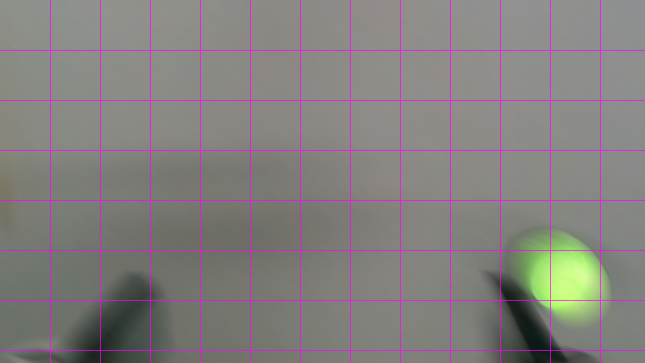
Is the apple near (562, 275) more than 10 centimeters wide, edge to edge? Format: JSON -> {"result": false}
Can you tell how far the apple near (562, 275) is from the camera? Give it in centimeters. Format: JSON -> {"result_cm": 53.6}
